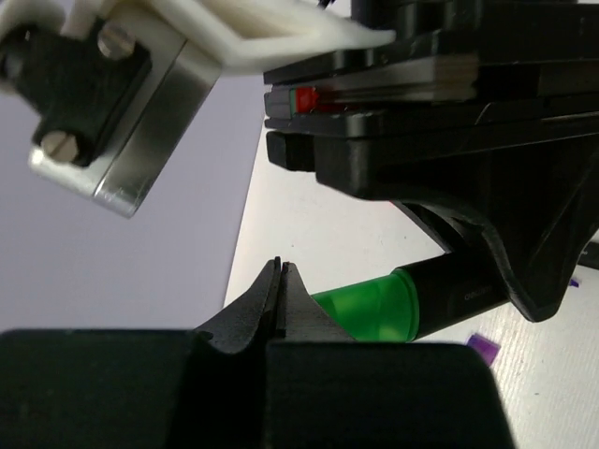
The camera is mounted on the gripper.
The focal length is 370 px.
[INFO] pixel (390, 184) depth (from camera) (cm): 7.6
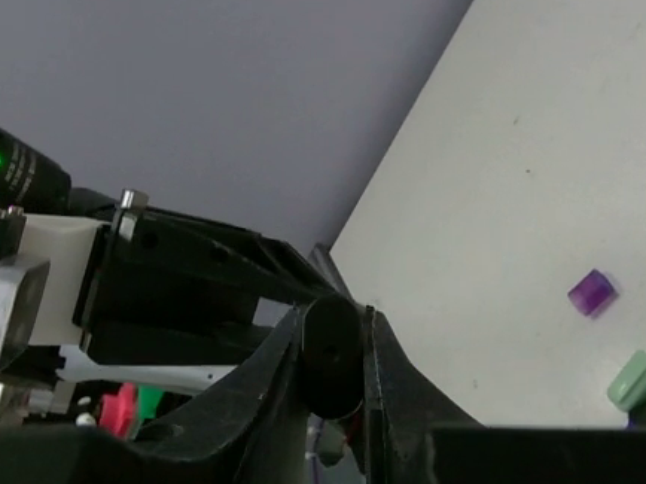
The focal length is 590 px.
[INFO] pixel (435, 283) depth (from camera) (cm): 65.7
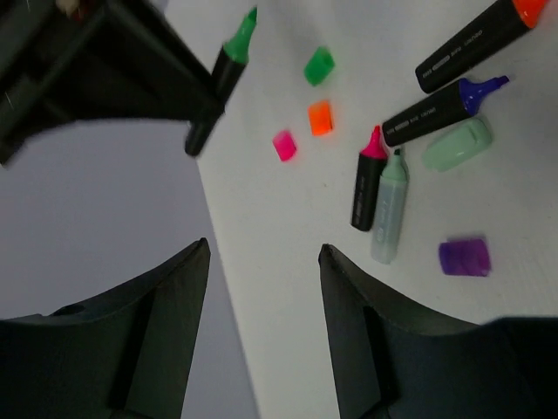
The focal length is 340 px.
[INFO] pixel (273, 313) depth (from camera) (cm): 51.3
